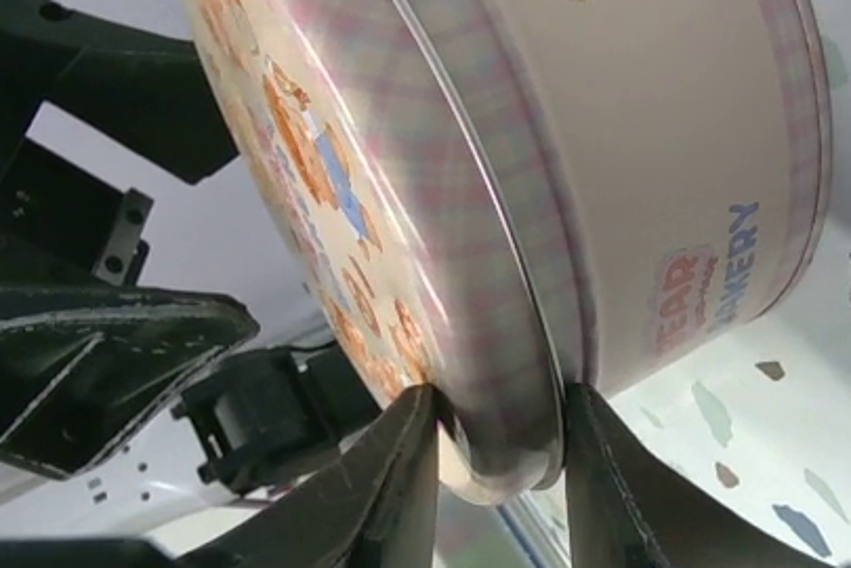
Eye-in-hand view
The distance from the camera to the round tin lid comes out to 11.3 cm.
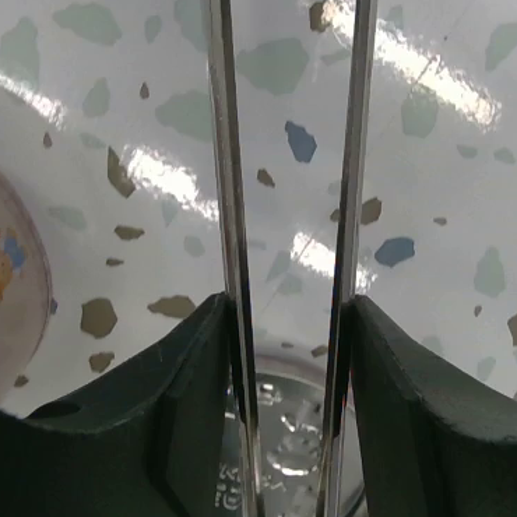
The distance from the camera to the round metal lid comes out to 23.5 cm.
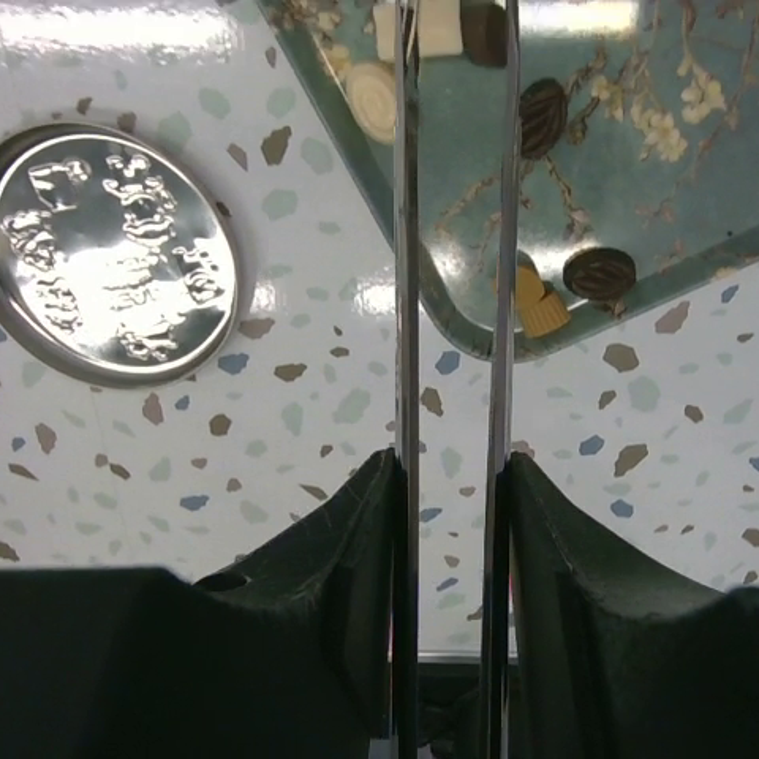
The distance from the camera to the chocolate at [543, 101] comes out to 27.4 cm.
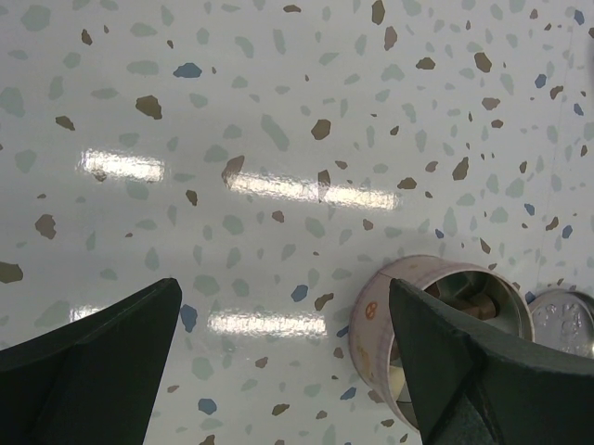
The distance from the camera to the lid comes out to 37.9 cm.
